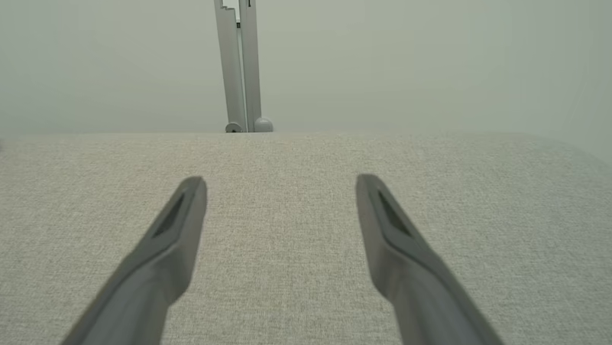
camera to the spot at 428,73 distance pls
76.4 centimeters
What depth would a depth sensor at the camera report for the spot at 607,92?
79.0 centimeters
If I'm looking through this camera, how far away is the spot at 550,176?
39.7 centimeters
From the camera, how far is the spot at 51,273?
25.2 centimeters
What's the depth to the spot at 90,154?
40.0 centimeters
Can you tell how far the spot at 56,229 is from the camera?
28.8 centimeters
